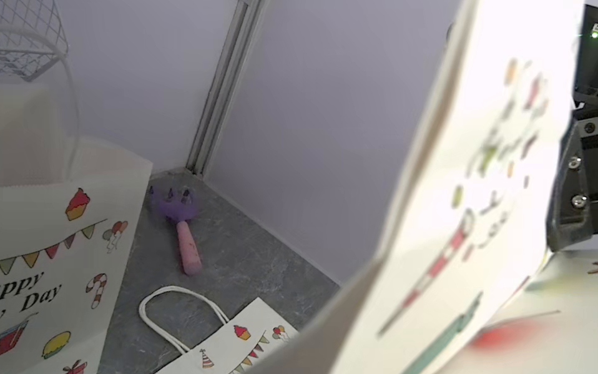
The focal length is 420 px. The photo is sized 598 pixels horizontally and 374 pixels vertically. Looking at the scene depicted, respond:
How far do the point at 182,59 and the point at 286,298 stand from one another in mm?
433

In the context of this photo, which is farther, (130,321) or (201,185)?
(201,185)

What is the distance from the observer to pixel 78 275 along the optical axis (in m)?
0.418

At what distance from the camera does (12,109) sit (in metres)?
0.433

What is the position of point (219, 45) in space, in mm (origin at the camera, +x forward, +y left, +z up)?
(864, 140, 252)

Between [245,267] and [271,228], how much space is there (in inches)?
6.34

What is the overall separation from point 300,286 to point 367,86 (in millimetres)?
362

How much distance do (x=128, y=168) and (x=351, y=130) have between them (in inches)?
18.25

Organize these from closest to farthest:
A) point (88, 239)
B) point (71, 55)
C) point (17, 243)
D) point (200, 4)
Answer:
point (17, 243) → point (88, 239) → point (71, 55) → point (200, 4)

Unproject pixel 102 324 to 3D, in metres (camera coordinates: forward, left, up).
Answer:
(0.491, 0.197, -0.136)

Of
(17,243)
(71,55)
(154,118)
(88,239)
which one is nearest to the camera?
(17,243)

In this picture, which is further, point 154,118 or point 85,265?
point 154,118

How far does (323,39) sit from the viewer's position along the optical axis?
0.787 metres

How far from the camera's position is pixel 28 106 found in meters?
0.439

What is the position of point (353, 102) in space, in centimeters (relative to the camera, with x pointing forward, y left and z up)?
(77.6, -10.7, 14.6)

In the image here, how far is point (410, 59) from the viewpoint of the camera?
0.710 m

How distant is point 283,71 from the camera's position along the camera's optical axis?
84.0 cm

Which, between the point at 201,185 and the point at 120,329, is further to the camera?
the point at 201,185

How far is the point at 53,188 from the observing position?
0.352 meters

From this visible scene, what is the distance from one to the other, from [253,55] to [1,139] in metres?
0.510

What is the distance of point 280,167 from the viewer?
879 millimetres

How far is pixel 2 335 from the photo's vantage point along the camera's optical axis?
1.283 ft

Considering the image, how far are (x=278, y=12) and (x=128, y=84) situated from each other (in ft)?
0.942
